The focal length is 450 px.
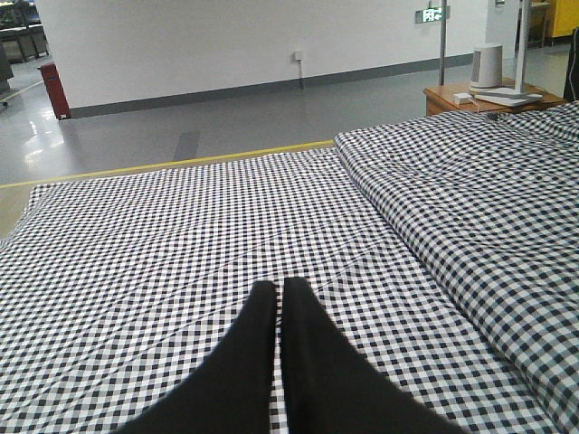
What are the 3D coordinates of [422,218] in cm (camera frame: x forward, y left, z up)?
(92.0, -29.0, -3.9)

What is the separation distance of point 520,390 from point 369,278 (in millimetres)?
316

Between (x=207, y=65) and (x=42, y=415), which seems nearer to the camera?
(x=42, y=415)

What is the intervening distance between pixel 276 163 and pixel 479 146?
2.032 ft

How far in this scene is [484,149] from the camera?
115.4 cm

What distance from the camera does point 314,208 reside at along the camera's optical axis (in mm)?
1156

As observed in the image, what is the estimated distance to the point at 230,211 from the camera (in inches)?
47.35

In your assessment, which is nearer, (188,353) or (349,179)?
(188,353)

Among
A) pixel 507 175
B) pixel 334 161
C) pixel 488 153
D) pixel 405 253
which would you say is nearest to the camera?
pixel 405 253

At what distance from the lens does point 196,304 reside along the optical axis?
863 millimetres

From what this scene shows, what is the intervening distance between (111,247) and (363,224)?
0.62 meters

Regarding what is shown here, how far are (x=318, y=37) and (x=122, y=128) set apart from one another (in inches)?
82.72

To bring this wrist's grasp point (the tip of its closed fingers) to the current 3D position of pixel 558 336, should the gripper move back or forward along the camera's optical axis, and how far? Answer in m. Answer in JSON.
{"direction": "forward", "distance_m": 0.459}

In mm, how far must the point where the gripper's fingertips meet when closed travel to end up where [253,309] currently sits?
24

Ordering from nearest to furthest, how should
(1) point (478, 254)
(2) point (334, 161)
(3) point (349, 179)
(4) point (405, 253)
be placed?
(1) point (478, 254) → (4) point (405, 253) → (3) point (349, 179) → (2) point (334, 161)

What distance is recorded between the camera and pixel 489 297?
2.249ft

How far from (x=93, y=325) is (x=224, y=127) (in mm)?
3016

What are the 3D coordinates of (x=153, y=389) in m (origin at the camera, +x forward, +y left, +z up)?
(0.689, 0.195, -0.290)

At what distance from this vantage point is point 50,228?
1255 millimetres

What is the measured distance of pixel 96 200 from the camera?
139.5 centimetres

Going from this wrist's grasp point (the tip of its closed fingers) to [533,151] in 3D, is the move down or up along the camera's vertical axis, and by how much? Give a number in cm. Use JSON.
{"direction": "up", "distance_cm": 14.6}

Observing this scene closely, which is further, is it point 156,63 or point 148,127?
point 156,63

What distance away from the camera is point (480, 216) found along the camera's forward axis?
0.88m

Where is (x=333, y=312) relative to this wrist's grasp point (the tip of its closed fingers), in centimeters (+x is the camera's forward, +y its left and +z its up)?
(67.6, -9.2, -17.1)

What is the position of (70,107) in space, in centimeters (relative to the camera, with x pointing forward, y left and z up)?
(464.5, 217.7, 95.4)

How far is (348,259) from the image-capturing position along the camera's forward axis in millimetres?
928

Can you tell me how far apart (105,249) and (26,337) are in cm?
30.2
